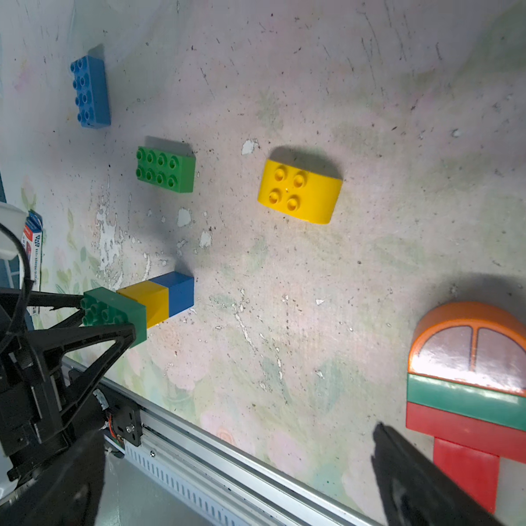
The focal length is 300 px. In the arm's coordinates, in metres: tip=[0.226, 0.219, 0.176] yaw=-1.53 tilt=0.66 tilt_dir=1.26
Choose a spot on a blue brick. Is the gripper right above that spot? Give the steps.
Blue brick: pixel (90, 90)
Going straight down, the gripper lands at: (363, 298)
Gap right in the image ≈ -0.302 m
Gap up in the image ≈ 0.174 m
Image right, in the arm's axes = (cos(yaw), sin(yaw)) = (cos(-1.53), sin(-1.53)) = (0.041, -0.999)
Image up, in the arm's axes = (-sin(yaw), cos(yaw)) = (0.999, 0.041)
Move = gap right · image right + gap up · image up = -0.302 · (0.041, -0.999) + 0.174 · (0.999, 0.041) = (0.161, 0.309) m
New position = tip + move = (0.226, 0.219) + (0.161, 0.309) = (0.387, 0.528) m
Length of the move = √(0.161² + 0.309²) = 0.348 m
Lined up (within 0.02 m)? 0.348 ≥ 0.02, so no
